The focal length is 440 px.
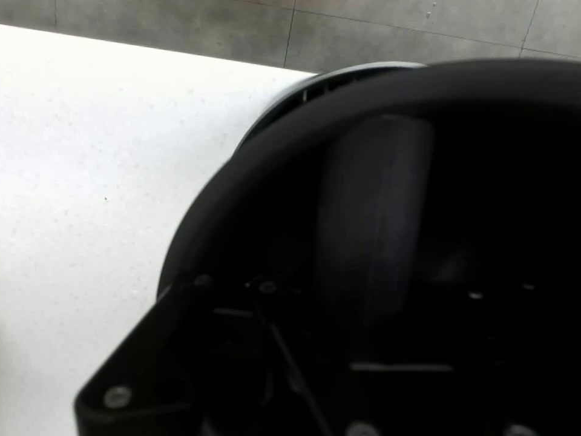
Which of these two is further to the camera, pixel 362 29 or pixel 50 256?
pixel 362 29

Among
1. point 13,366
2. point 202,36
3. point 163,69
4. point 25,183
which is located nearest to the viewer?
point 163,69

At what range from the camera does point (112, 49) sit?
339 mm

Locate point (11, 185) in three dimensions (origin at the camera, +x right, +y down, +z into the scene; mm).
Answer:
(-244, -28, 371)

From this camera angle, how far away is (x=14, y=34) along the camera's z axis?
1.084ft

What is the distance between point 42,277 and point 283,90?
0.925 feet

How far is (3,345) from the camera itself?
1.404ft

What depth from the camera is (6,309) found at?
1.356 feet

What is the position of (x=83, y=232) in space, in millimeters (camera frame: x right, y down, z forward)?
(-188, 13, 390)

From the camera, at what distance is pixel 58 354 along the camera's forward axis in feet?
1.426

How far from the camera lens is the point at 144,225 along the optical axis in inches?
15.38

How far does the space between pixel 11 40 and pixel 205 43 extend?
0.896 m

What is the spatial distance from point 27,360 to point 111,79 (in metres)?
0.300

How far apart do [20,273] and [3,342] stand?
0.279ft

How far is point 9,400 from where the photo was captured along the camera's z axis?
0.453 metres

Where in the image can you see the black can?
(374, 199)

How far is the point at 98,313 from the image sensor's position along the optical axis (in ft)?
1.379

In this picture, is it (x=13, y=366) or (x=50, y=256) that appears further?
(x=13, y=366)
